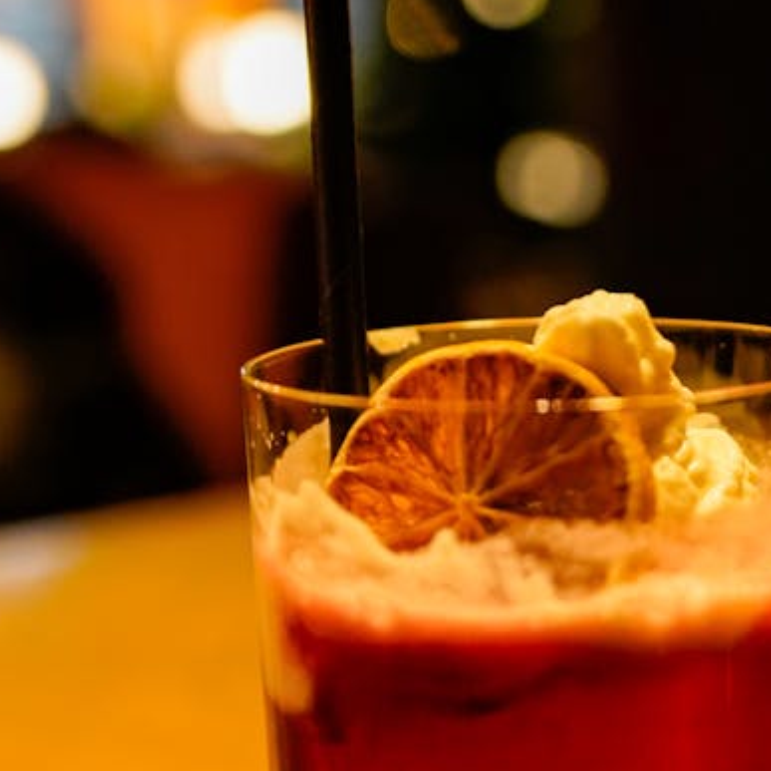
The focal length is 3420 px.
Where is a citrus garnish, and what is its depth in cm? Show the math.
Location: (491, 447)
Edges: (337, 457), (642, 437)
Size in pixels = √((642 − 337)² + (457 − 437)²) = 306 px
Real size ≈ 3.9 cm
Distance = focal length × real size / size in pixels = 3420 × 3.9 / 306 = 43.6 cm
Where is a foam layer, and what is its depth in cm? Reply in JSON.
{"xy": [544, 564], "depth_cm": 43.7}
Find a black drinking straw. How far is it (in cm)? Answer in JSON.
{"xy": [329, 94], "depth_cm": 47.5}
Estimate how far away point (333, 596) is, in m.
0.453
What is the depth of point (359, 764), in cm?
46.0
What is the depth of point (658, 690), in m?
0.449
